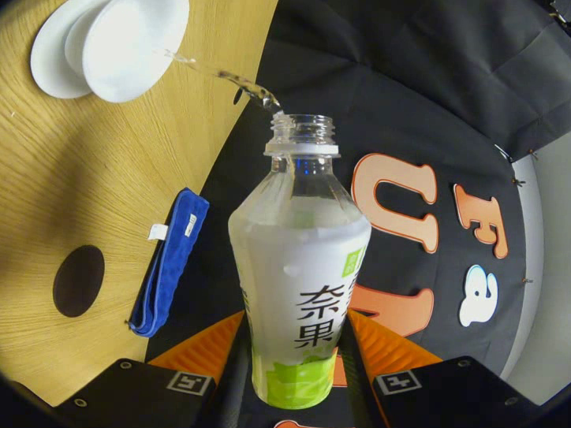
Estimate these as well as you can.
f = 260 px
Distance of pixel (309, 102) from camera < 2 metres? yes
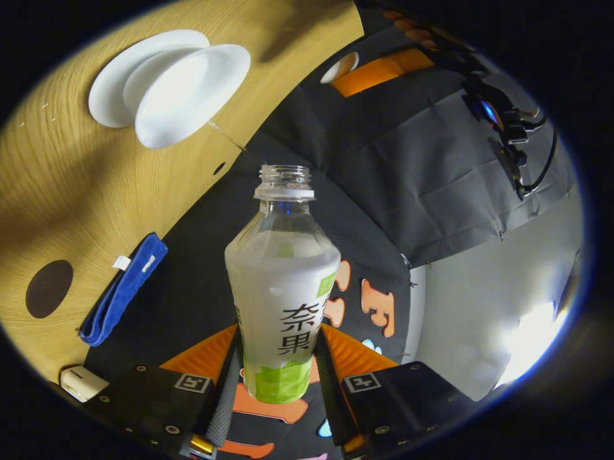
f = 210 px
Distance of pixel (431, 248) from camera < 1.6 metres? yes
